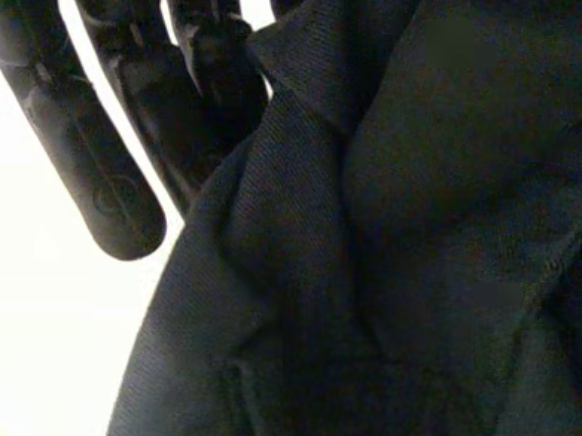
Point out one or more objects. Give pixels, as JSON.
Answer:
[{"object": "cloth", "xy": [477, 325]}]

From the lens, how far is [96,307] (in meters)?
0.525

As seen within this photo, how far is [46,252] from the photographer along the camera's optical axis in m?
0.511

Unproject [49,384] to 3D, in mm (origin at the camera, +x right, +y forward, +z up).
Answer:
(-218, 519, -151)

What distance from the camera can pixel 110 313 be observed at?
1.732ft

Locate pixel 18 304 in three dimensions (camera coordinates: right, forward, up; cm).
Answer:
(-24.0, 50.8, -7.6)

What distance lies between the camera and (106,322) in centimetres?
52.7

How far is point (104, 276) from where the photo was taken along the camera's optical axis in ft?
1.721

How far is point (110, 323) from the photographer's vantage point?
52.9cm

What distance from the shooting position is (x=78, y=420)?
0.527m

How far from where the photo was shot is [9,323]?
1.664 feet
